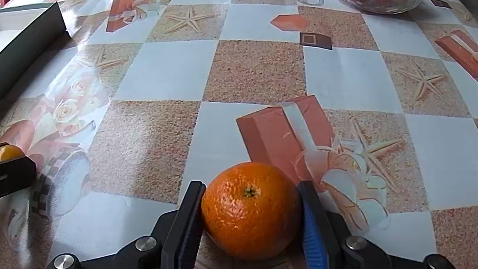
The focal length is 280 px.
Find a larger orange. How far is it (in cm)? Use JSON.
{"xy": [250, 205], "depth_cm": 9.2}
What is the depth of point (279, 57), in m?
0.194
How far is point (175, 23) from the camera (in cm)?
23.1
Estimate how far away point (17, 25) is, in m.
0.254
